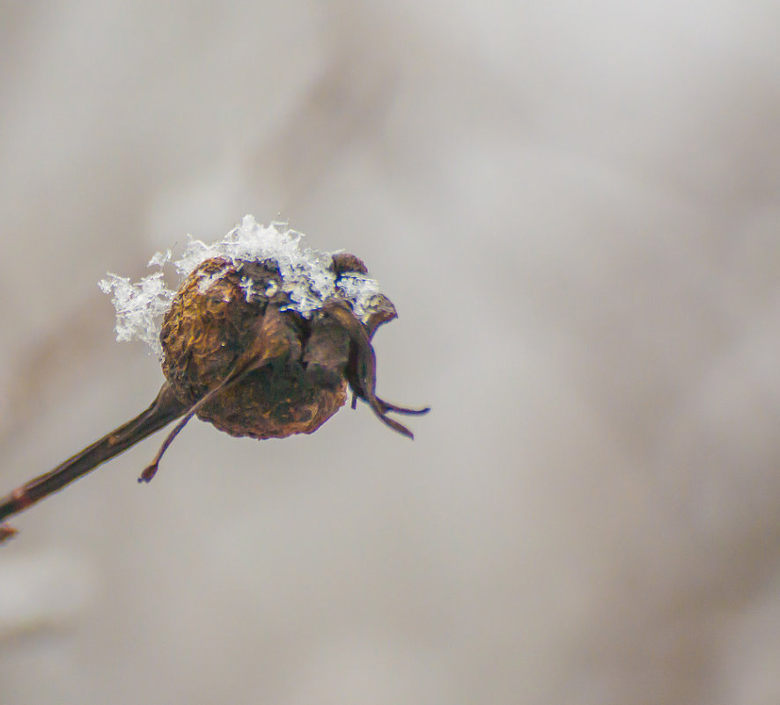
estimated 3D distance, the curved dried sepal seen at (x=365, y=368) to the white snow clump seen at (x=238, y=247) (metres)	0.011
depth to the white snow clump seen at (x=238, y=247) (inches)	1.8
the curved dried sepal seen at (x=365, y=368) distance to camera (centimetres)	4.3
